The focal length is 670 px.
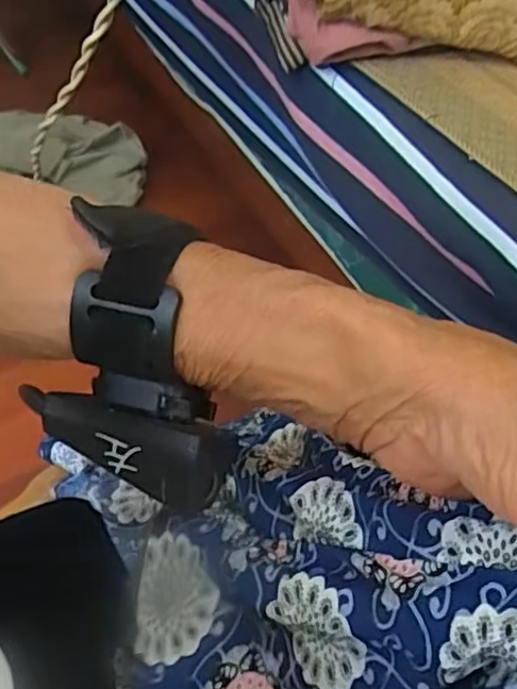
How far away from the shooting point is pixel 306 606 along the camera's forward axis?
0.24m

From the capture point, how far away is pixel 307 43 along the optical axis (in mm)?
537

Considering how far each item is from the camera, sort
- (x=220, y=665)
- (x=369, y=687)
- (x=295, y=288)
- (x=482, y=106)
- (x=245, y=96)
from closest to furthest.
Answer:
(x=295, y=288) < (x=369, y=687) < (x=220, y=665) < (x=482, y=106) < (x=245, y=96)

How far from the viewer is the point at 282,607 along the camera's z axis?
24.6cm

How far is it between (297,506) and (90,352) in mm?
100

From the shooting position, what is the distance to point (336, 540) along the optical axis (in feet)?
0.81

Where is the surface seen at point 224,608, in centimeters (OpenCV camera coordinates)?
(-1.3, 10.7, 27.2)

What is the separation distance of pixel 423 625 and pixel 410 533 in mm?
28

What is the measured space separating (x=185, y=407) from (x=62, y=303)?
5.5 cm

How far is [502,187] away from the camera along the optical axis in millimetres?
476

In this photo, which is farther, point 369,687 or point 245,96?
point 245,96

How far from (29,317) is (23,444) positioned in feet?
2.00

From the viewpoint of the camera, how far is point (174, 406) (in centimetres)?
23.8

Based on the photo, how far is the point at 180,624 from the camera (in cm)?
27.2

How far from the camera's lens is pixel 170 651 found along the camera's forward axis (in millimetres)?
271

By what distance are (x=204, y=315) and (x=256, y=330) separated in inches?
0.67

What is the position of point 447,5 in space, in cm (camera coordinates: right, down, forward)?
(15.1, -27.1, 52.1)

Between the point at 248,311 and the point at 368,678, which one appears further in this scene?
the point at 368,678

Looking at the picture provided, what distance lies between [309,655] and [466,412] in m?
0.13

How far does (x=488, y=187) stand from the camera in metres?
0.48

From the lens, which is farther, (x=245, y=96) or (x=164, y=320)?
(x=245, y=96)

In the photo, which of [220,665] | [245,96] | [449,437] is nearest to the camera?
[449,437]

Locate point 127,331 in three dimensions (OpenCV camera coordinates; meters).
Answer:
(-0.042, -0.004, 0.216)
